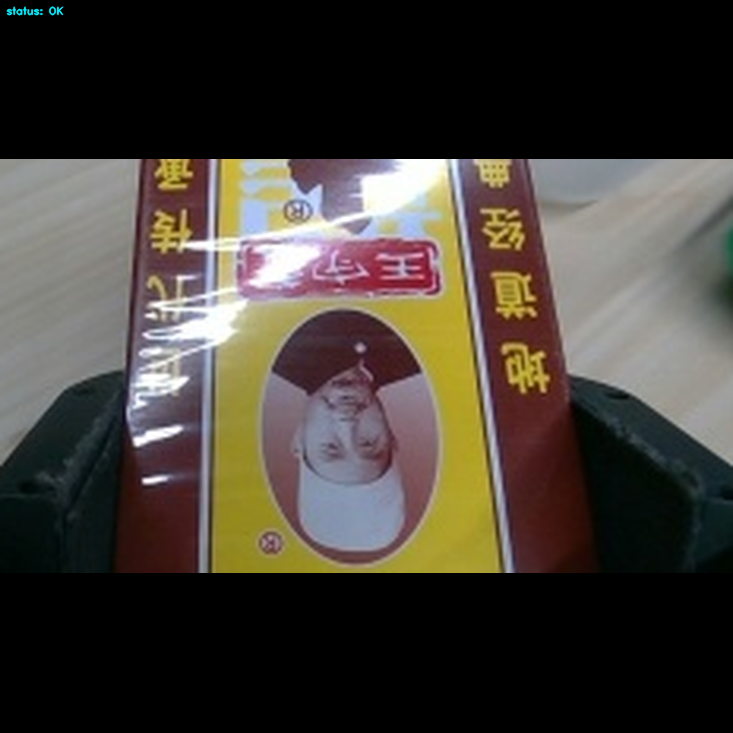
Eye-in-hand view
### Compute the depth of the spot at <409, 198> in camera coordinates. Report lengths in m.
roughly 0.093 m

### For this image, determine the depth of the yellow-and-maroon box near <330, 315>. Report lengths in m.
roughly 0.085 m

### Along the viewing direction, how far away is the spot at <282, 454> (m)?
roughly 0.078 m

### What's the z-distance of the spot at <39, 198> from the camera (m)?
roughly 0.210 m

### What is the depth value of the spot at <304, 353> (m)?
roughly 0.082 m

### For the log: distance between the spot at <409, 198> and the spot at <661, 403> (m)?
roughly 0.136 m

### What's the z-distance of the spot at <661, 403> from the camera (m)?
roughly 0.201 m

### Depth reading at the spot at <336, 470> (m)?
roughly 0.078 m

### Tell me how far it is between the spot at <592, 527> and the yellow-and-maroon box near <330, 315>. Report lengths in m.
roughly 0.039 m

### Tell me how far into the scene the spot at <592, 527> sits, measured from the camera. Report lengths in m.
roughly 0.081 m

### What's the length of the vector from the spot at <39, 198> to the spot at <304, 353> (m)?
roughly 0.169 m

